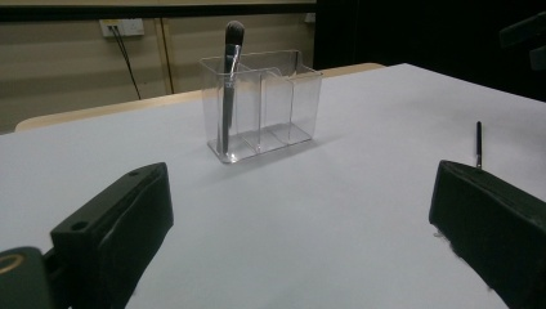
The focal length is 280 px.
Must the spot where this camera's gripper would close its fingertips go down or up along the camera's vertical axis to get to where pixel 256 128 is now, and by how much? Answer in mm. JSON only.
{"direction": "up", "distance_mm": 34}

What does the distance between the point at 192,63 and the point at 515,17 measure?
4.496ft

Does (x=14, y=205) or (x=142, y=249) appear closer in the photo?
(x=142, y=249)

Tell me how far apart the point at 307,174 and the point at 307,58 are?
1844 mm

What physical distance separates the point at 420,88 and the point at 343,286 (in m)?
0.497

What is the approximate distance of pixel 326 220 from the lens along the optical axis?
24.2 cm

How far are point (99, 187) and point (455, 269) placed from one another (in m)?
0.313

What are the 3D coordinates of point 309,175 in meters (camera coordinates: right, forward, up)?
(0.040, 0.296, -0.023)

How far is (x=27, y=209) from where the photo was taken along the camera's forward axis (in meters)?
0.239

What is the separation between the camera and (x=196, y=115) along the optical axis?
0.408 metres

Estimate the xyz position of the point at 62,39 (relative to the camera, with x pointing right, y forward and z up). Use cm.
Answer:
(-86.3, 113.7, 47.2)

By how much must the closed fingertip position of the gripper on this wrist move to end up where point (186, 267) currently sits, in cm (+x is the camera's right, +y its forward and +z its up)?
(-7.2, 8.6, -7.4)

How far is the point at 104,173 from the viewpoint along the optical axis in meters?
0.285

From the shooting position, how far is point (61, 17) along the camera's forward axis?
33.54 inches

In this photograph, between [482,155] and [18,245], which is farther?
[482,155]

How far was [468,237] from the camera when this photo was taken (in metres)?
0.078

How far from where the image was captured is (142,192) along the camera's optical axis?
74 mm

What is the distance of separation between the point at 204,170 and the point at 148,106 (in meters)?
0.254

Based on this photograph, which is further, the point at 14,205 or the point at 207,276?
the point at 14,205

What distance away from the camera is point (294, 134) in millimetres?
338

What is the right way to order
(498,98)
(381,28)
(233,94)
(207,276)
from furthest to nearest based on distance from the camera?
1. (381,28)
2. (498,98)
3. (233,94)
4. (207,276)

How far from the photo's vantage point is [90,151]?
318 mm

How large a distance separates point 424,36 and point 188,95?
3.560 ft

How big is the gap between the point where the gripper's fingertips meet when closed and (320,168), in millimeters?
202

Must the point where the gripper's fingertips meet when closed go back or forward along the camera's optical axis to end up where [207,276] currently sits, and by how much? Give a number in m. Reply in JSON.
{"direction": "forward", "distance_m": 0.081}

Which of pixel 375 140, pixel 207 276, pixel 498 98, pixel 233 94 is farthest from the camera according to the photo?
pixel 498 98

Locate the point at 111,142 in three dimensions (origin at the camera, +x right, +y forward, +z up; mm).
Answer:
(-195, 336, 14)
